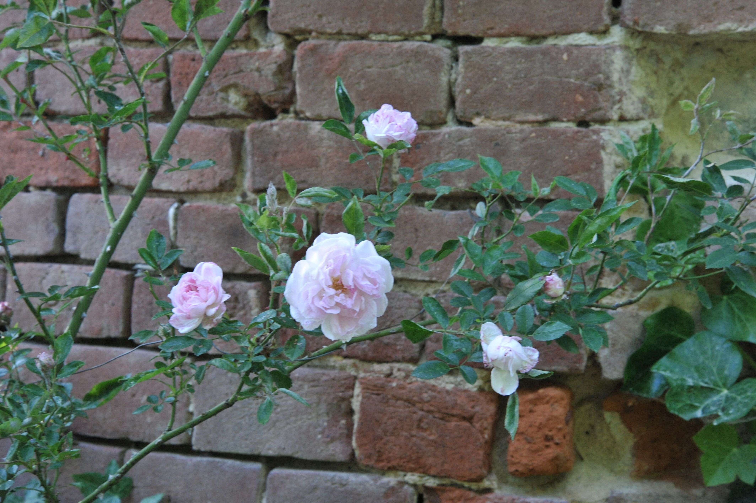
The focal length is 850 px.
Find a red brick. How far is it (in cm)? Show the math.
Position in the image: (512, 154)
Edge pixels: (403, 154), (601, 156)
Apparent span = √((601 - 403)² + (156 - 154)²) = 198 px
Physical span ≈ 19.2 cm
Depth = focal length × physical span / apparent span = 850 × 19.2 / 198 = 82.4 cm
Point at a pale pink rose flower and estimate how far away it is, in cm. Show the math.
Position in the image: (339, 287)
Edge pixels: (302, 327), (374, 246)
Apparent span = √((374 - 302)² + (327 - 246)²) = 108 px
Physical span ≈ 7.8 cm
Depth = focal length × physical span / apparent span = 850 × 7.8 / 108 = 61.4 cm
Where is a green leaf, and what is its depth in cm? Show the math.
Position in the image: (655, 350)
Edge pixels: (633, 392), (679, 308)
Apparent span = √((679 - 633)² + (392 - 308)²) = 96 px
Physical span ≈ 9.1 cm
Depth = focal length × physical span / apparent span = 850 × 9.1 / 96 = 80.6 cm
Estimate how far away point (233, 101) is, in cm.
89.3
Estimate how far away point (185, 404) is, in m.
0.893
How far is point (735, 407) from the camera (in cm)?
75.4
